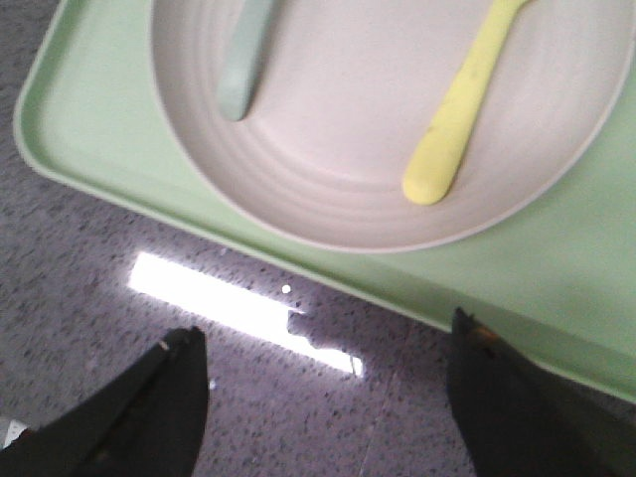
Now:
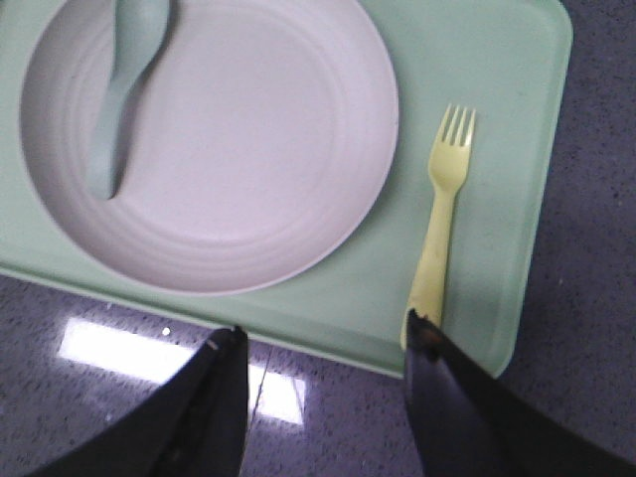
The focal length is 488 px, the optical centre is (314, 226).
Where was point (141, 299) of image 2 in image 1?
[263, 246]
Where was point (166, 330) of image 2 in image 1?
[286, 287]
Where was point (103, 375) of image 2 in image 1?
[211, 326]
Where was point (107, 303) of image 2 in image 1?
[222, 247]
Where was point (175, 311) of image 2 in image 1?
[302, 266]
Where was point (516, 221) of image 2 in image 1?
out of view
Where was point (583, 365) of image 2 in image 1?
out of view
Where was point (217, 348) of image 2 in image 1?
on the gripper
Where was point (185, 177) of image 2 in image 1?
[331, 104]
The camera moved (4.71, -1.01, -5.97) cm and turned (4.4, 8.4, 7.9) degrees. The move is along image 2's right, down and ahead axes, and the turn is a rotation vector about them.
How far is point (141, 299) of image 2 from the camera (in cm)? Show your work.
Match in image 1: (263, 246)
Lens distortion: small
Without the rotation = (263, 246) rotated by (-4.4, -8.4, -7.9) degrees = (195, 297)
Shift in x = 195 - 141 = 54 px
Pixels from centre = 195 - 314 = -119 px
Depth = (focal length × move right - pixels from centre × move ahead) / shift = (488 × 4.71 - (-119) × (-5.97)) / 54 = (2298.48 - 710.43) / 54 = 1588.05 / 54 = 29.4 cm
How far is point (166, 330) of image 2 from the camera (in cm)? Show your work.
Match in image 1: (286, 287)
Lens distortion: small
Without the rotation = (286, 287) rotated by (-4.4, -8.4, -7.9) degrees = (224, 335)
Shift in x = 224 - 166 = 58 px
Pixels from centre = 224 - 314 = -90 px
Depth = (focal length × move right - pixels from centre × move ahead) / shift = (488 × 4.71 - (-90) × (-5.97)) / 58 = (2298.48 - 537.3) / 58 = 1761.18 / 58 = 30.4 cm
